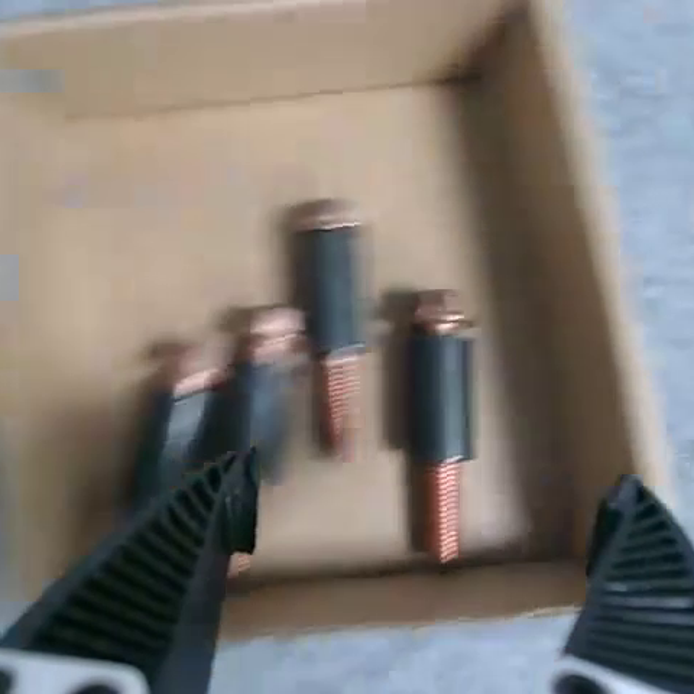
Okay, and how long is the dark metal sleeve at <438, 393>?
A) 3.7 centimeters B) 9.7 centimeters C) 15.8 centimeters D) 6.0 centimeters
A
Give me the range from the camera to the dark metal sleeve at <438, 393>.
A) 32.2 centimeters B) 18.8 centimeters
B
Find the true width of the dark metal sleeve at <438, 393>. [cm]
1.8 centimeters
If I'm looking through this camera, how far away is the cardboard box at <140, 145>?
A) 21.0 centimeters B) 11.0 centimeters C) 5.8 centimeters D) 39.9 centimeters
A
